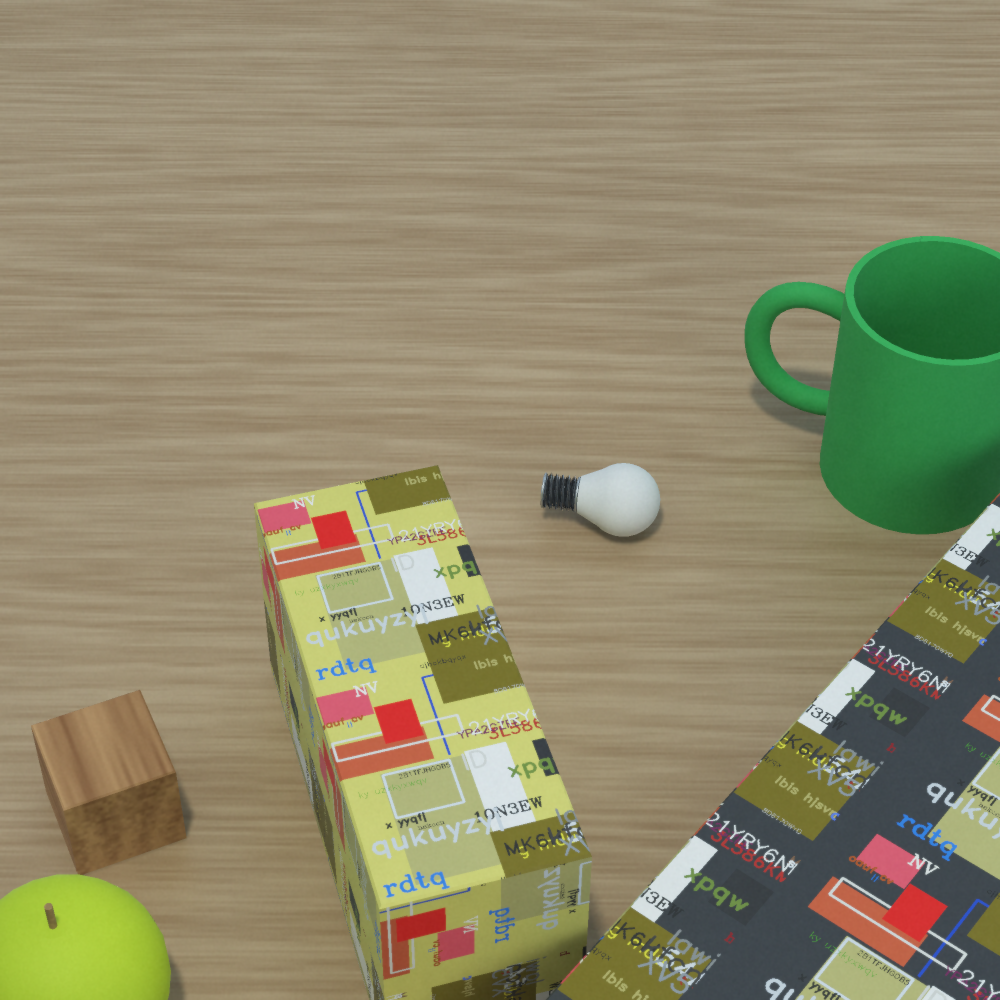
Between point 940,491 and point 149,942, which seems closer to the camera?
point 149,942

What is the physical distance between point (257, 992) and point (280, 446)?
0.246 metres

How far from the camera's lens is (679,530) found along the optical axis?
864 millimetres

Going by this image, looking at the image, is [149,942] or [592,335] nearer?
[149,942]

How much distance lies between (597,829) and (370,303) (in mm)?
282

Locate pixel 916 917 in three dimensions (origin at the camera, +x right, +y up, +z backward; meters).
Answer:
(0.125, -0.126, -0.683)

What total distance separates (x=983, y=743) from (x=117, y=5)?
598 millimetres

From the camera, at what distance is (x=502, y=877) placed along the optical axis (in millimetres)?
651

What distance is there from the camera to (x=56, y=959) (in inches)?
26.23

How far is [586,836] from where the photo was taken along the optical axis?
766mm

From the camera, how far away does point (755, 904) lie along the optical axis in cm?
68.6

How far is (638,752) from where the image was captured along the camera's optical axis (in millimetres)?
791

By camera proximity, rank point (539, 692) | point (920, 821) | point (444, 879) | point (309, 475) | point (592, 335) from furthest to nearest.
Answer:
point (592, 335) > point (309, 475) > point (539, 692) > point (920, 821) > point (444, 879)

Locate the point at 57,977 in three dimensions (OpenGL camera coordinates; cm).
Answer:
(-12.9, -14.0, -66.4)

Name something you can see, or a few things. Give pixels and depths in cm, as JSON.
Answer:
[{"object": "bulb", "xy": [607, 497], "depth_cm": 84.4}, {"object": "box", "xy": [420, 746], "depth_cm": 68.3}]

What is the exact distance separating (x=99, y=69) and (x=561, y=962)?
1.797 feet

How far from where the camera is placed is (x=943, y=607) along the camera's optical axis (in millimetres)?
769

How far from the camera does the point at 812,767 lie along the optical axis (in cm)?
72.2
